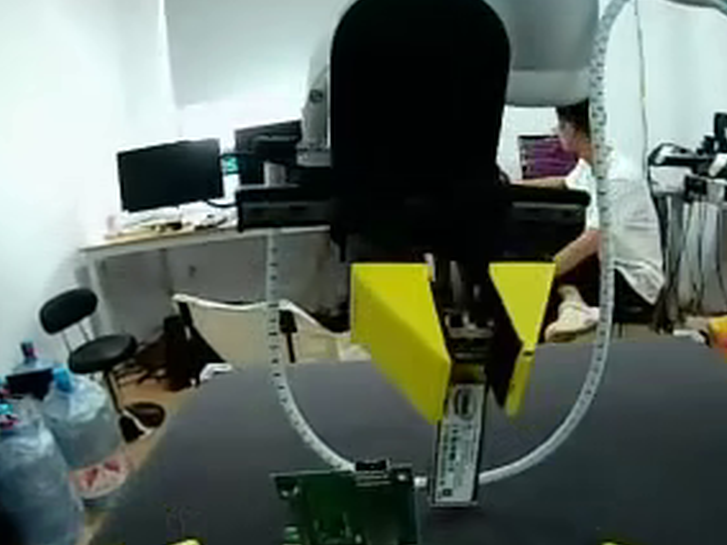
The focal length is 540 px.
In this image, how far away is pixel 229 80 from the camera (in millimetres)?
2907

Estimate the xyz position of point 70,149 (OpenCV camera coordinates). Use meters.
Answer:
(-1.523, -0.689, 2.478)

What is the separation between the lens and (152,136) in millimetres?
3021

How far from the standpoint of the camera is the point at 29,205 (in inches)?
84.48

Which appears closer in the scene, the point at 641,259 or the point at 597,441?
the point at 597,441

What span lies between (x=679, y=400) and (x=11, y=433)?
1656 mm

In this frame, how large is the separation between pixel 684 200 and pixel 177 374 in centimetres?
261.7

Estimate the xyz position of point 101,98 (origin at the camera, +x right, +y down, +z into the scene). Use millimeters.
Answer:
(-1507, -1049, 2749)

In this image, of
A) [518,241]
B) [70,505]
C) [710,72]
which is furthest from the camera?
[710,72]

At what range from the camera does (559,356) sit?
63.7cm

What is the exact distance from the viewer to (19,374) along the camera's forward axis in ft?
5.401

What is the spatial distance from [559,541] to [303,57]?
290.4cm

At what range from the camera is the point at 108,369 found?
1.969 meters

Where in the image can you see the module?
[454,449]

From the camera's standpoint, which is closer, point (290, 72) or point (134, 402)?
point (134, 402)

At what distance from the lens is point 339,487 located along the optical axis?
224mm

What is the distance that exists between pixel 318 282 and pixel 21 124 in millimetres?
1867

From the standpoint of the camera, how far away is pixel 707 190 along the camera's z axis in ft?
6.583
